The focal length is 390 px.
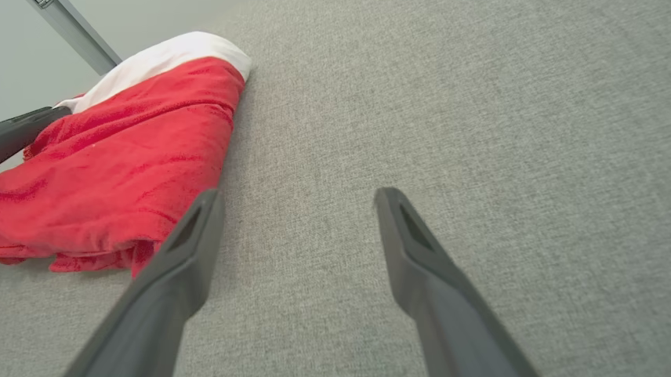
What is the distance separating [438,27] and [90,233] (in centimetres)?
21.3

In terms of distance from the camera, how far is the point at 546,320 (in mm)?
136

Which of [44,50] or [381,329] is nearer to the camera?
[381,329]

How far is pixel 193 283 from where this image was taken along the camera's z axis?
7.9 centimetres

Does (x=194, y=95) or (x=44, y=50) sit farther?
(x=44, y=50)

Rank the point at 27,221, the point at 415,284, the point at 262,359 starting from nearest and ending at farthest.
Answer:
the point at 415,284 < the point at 262,359 < the point at 27,221

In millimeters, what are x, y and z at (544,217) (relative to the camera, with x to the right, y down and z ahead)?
(75, 10, 150)

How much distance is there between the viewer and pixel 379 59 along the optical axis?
0.22m

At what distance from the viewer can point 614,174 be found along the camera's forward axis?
0.15m

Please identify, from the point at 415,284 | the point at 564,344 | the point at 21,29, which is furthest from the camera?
the point at 21,29

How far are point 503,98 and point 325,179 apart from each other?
0.09 meters

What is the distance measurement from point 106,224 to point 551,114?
7.93 inches

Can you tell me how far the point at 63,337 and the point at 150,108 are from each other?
13.8 cm

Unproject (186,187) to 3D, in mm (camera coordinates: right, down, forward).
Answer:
(-70, 0, 177)

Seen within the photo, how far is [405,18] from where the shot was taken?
23.7cm

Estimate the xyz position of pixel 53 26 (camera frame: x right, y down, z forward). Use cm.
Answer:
(-54.1, -31.3, 66.3)

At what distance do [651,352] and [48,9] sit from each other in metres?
0.90

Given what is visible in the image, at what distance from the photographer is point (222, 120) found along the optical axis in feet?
0.68

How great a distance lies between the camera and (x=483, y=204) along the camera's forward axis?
0.523ft

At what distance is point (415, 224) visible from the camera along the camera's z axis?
93mm

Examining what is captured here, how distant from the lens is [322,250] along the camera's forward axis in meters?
0.17

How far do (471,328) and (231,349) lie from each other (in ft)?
0.42

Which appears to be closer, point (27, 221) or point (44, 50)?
point (27, 221)
